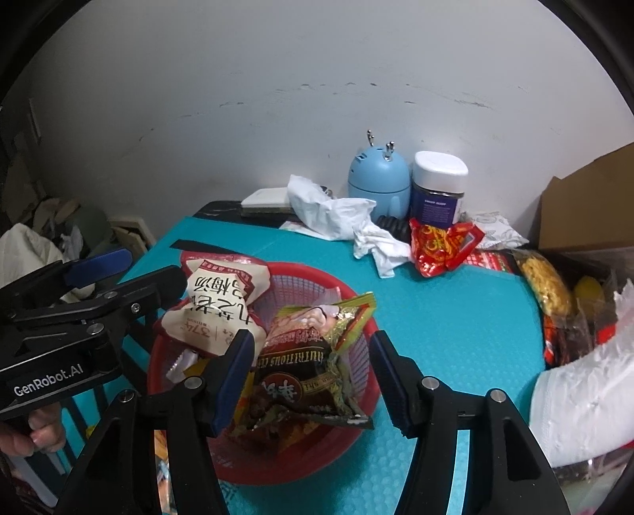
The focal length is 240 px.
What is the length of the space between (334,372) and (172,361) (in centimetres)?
14.3

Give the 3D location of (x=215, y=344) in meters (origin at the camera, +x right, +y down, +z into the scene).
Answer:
(-0.068, 0.052, 0.156)

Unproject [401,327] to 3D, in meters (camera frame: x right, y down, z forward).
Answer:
(0.084, 0.054, 0.213)

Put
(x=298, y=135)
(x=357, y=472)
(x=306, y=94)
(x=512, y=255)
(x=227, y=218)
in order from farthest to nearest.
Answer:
(x=227, y=218) > (x=298, y=135) > (x=306, y=94) > (x=512, y=255) > (x=357, y=472)

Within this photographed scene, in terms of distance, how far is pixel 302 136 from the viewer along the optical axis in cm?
33.1

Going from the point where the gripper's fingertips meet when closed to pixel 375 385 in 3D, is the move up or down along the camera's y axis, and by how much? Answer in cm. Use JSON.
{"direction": "down", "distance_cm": 3.3}

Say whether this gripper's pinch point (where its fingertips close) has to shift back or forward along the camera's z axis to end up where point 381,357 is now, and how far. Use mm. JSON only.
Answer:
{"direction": "back", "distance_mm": 33}

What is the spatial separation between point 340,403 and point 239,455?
94 mm

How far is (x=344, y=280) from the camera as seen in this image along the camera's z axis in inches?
10.30

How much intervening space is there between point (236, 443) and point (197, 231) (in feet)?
1.131

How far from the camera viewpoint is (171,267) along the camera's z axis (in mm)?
112

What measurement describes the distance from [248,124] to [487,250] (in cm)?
40.8

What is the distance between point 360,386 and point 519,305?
205 mm

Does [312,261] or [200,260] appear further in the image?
[312,261]

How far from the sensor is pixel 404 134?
0.273 m

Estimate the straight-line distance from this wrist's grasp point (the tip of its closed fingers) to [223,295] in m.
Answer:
0.066

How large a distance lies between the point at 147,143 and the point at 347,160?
495 millimetres

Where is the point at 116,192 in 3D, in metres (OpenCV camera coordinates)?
(-0.735, -0.290, 0.662)

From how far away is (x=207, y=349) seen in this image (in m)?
0.159

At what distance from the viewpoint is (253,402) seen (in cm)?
11.4

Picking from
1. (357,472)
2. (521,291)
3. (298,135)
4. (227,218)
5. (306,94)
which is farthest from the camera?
(227,218)

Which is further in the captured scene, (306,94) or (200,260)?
(306,94)

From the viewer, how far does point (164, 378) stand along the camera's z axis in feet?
0.506

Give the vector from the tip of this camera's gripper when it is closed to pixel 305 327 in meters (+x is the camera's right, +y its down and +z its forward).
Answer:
(-0.005, -0.007, -0.004)

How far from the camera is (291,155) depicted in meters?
0.361

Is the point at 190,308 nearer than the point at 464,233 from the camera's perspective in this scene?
Yes

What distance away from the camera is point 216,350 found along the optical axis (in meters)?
0.158
